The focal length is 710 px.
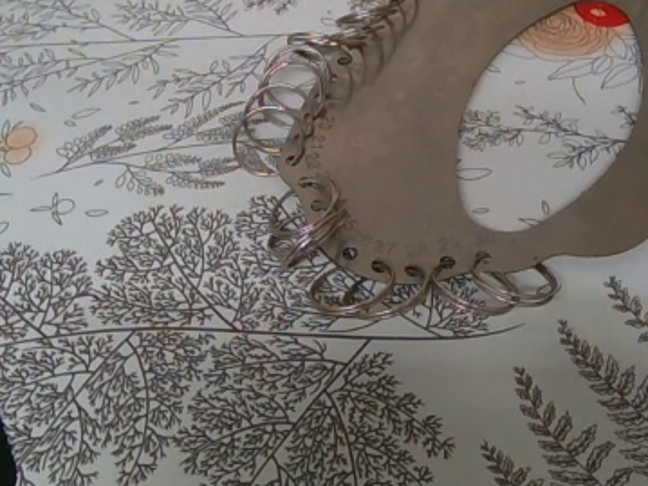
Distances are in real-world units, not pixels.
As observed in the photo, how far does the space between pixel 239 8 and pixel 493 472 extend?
0.620 feet

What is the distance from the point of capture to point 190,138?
0.749 feet

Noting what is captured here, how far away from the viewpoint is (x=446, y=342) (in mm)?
182

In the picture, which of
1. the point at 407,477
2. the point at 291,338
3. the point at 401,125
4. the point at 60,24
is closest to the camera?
the point at 407,477

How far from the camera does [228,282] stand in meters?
0.197

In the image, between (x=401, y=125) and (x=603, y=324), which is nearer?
(x=603, y=324)

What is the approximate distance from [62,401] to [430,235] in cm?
10.5

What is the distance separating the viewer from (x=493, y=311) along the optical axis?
186 millimetres

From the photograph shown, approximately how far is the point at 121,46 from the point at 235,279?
0.374ft

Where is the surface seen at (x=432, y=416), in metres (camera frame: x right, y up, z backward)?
(0.026, -0.041, -0.172)

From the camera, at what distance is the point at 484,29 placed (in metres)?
0.249

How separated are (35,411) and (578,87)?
18.9cm

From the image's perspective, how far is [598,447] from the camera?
0.165 m

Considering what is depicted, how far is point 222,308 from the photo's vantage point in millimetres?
192

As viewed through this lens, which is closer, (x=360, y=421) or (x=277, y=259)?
(x=360, y=421)

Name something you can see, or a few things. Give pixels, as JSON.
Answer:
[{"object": "keyring", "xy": [396, 114]}]

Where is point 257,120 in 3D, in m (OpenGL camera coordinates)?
(-0.022, 0.041, -0.231)

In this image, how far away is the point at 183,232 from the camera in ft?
0.681
